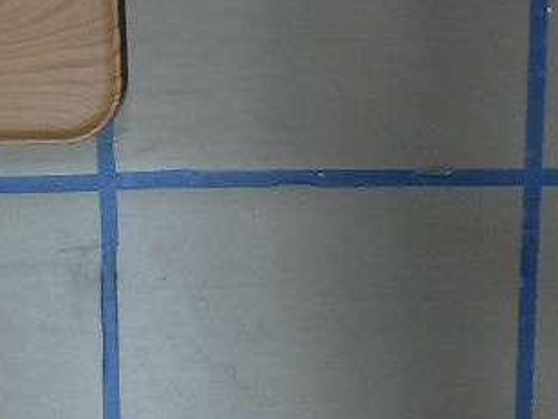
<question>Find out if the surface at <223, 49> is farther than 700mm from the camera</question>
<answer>No</answer>
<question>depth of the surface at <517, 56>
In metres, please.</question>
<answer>0.481m from the camera.</answer>
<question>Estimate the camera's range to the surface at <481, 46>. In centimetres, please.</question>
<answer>47.9cm.</answer>
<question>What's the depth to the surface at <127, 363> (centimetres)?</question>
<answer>Roughly 48.8cm.</answer>
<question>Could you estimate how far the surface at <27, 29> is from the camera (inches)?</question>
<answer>It's roughly 18.0in from the lens.</answer>
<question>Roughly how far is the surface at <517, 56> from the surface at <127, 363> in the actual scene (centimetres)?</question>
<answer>Roughly 28.3cm.</answer>
